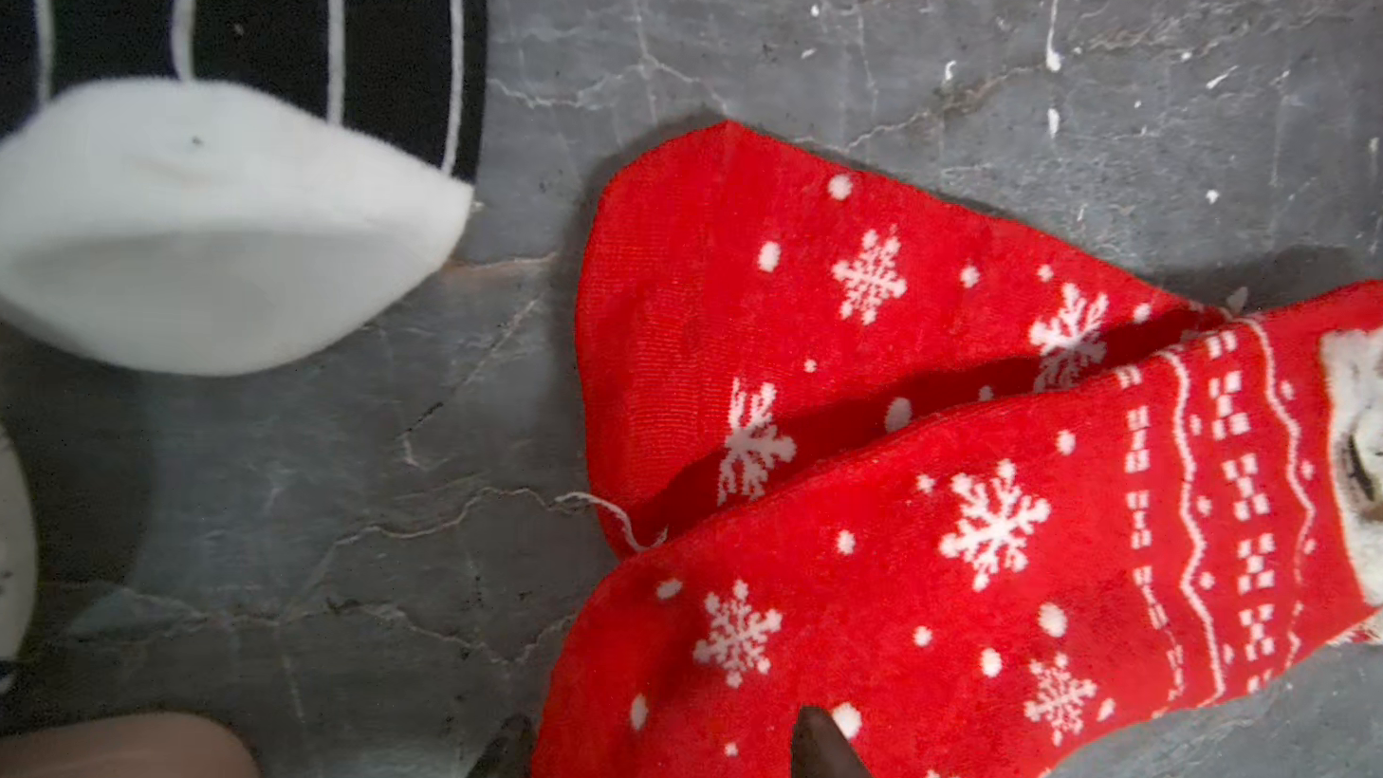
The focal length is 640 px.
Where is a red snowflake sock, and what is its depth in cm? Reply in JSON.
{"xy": [1080, 560], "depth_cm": 13.1}
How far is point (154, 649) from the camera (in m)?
0.101
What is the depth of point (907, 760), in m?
0.116
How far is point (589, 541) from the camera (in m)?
0.121
